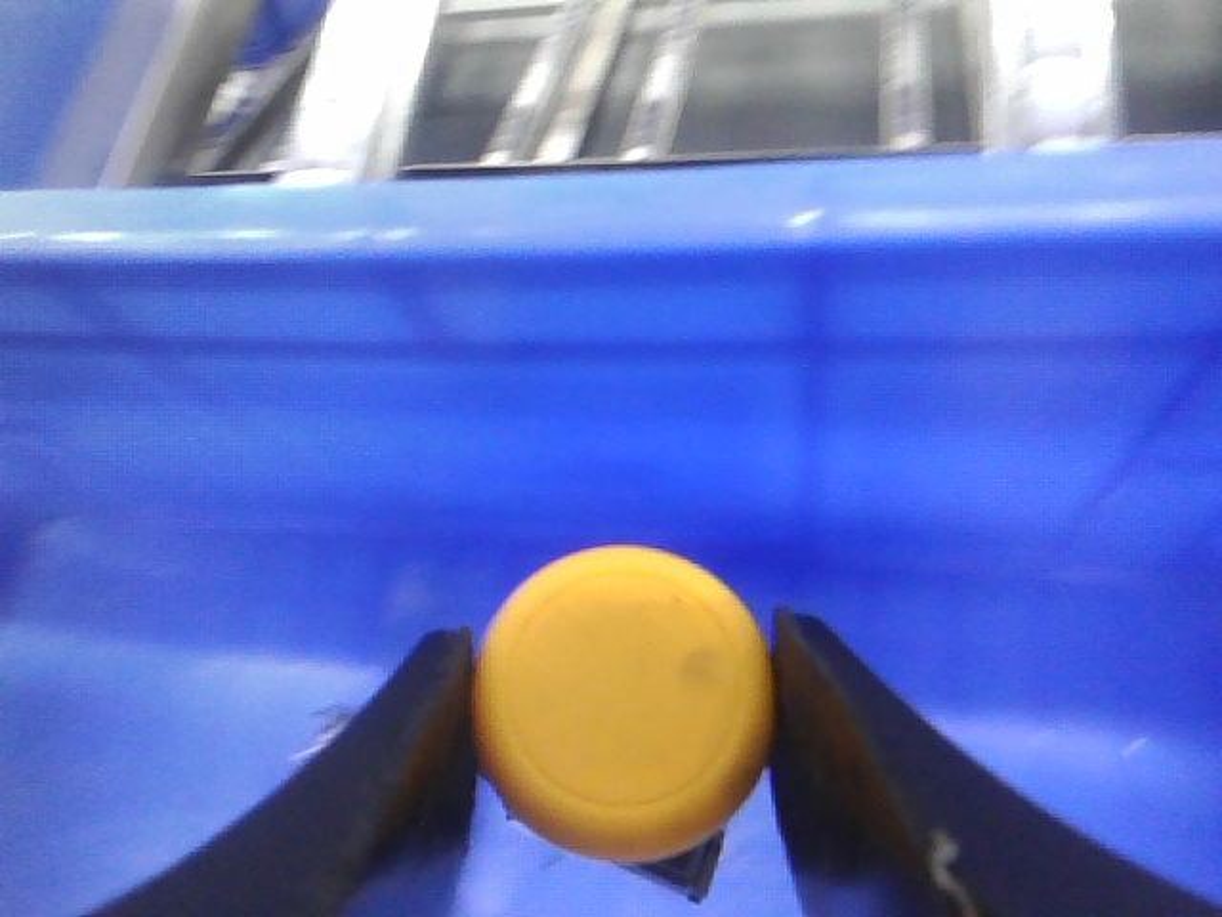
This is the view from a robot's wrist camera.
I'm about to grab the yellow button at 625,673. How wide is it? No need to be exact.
About 0.03 m across.
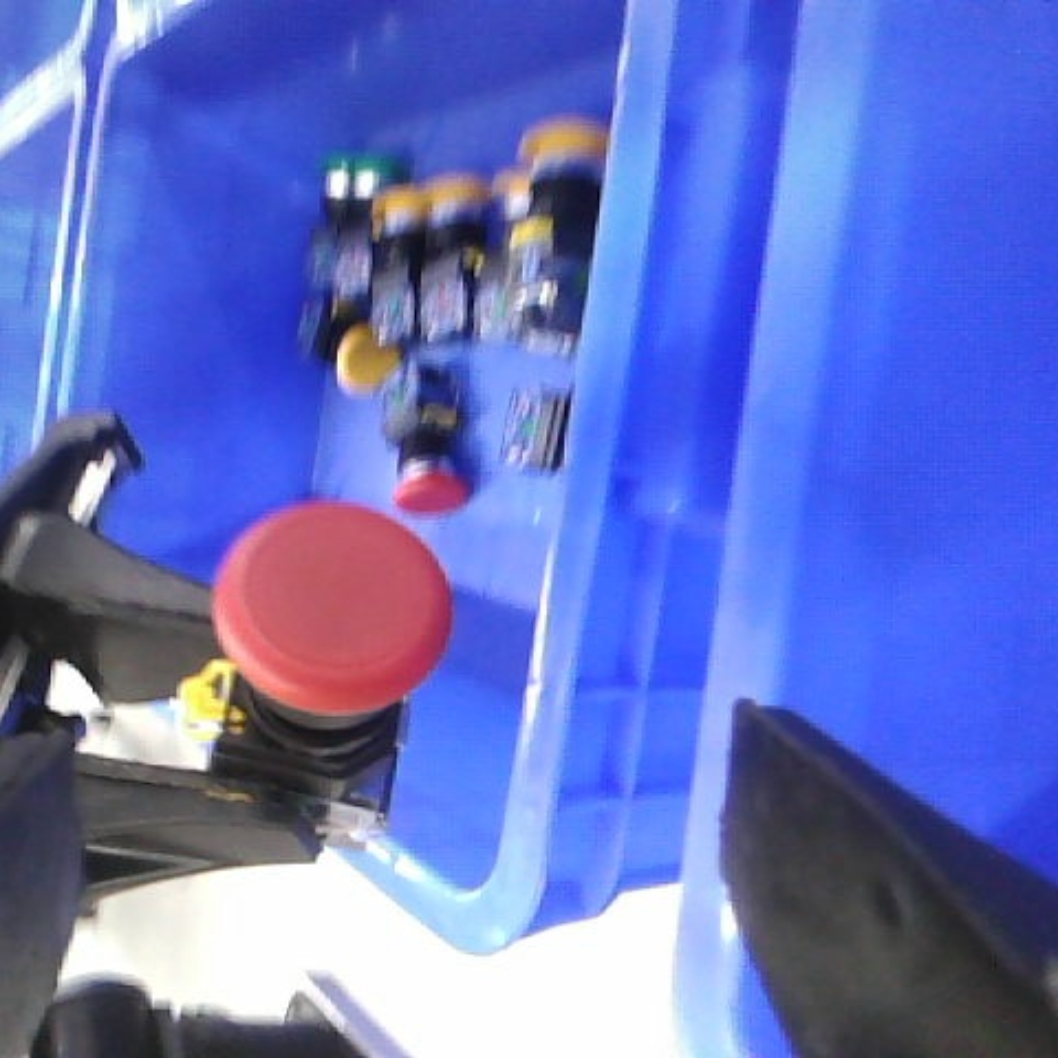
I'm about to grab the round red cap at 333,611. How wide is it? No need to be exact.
About 0.04 m across.
